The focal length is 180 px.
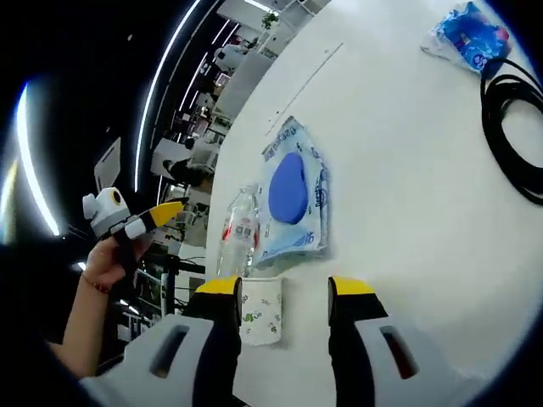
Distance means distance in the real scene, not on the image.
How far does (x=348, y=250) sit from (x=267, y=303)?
9.9 cm

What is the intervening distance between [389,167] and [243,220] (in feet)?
0.71

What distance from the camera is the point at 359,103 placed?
0.604ft

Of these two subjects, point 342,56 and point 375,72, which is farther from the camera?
point 342,56

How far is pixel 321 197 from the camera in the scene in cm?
18.7

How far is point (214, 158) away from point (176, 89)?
3346 millimetres

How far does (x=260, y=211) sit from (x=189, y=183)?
3.59 metres

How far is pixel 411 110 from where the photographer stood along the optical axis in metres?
0.12

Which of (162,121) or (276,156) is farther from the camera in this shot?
(162,121)

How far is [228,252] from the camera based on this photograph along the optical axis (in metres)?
0.26

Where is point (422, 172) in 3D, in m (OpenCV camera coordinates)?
(0.111, -0.020, 0.107)

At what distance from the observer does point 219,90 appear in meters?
2.05

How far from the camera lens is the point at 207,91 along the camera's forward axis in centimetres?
266.8

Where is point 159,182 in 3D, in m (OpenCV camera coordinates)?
(-3.818, -0.480, 4.697)

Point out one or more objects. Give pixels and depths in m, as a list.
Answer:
- white paper cup [259,310]: 0.158 m

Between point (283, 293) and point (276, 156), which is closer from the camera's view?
point (283, 293)

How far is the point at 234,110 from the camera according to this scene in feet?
3.27

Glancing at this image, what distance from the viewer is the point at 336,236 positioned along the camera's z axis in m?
0.17
